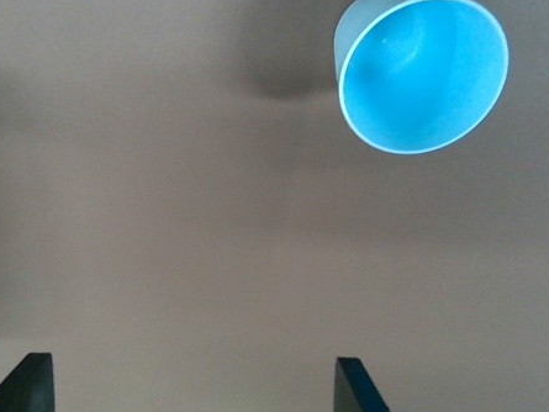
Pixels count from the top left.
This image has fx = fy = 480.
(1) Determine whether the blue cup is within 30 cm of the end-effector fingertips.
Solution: Yes
